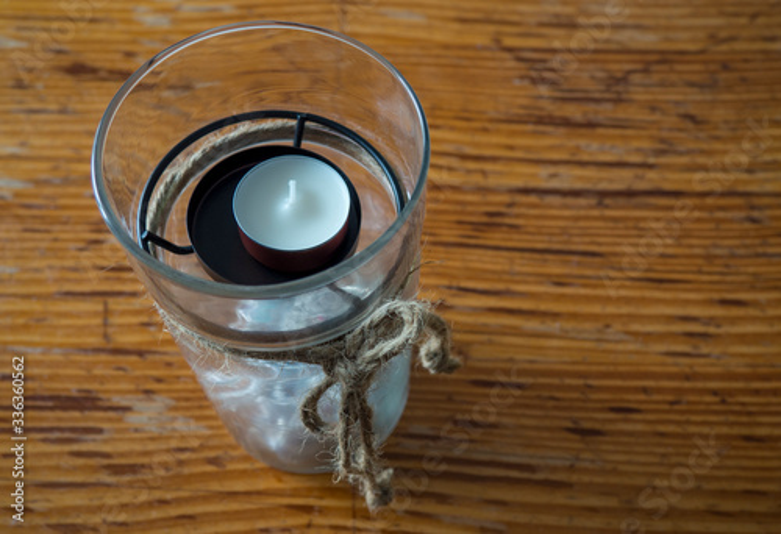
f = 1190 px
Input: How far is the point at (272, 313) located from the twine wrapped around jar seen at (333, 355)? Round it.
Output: ~0.03 m
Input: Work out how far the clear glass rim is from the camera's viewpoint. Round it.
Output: ~0.34 m
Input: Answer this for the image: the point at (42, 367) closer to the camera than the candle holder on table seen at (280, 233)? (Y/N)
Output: N
